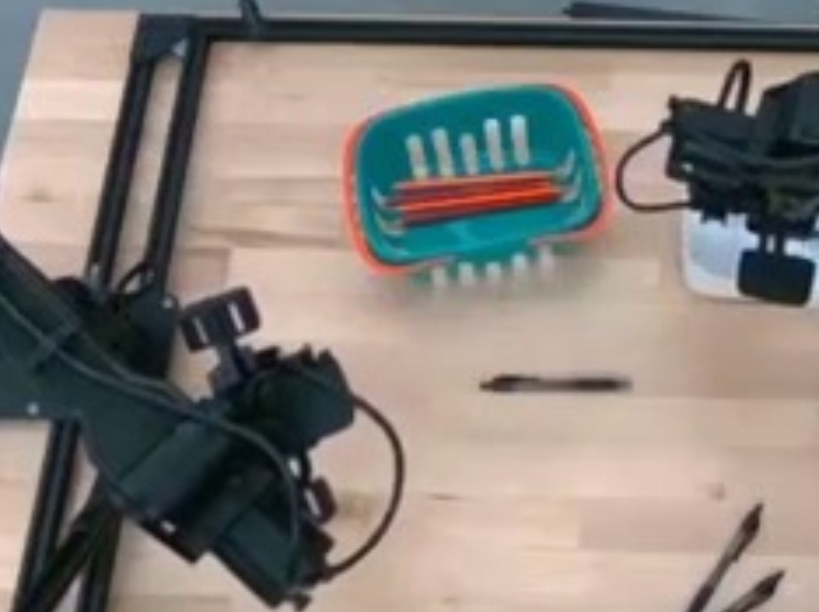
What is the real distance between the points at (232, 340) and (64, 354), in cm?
16.2
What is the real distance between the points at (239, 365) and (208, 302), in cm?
5.3
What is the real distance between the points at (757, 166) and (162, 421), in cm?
44.0
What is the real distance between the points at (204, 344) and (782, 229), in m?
0.479
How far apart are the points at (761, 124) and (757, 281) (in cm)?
16.5
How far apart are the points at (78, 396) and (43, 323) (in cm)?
4.7
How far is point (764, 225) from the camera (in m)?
0.968
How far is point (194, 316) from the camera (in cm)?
78.6
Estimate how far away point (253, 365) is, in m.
0.800
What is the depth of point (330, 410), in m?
0.766
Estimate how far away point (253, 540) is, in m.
0.677
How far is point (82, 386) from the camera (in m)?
0.629
